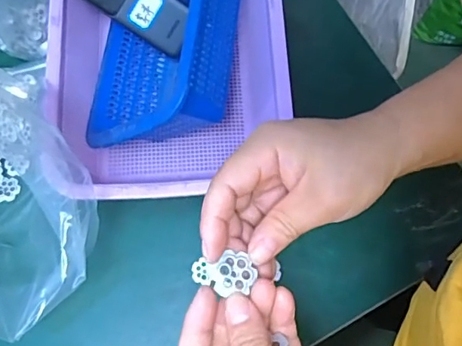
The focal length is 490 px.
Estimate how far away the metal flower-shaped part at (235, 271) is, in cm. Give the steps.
Endpoints: (228, 250), (227, 297)
Real size ≈ 2.5 cm
Apparent size = √((228 - 227)² + (297 - 250)²) = 47 px
Depth = focal length · real size / apparent size = 490 · 2.5 / 47 = 26.1 cm
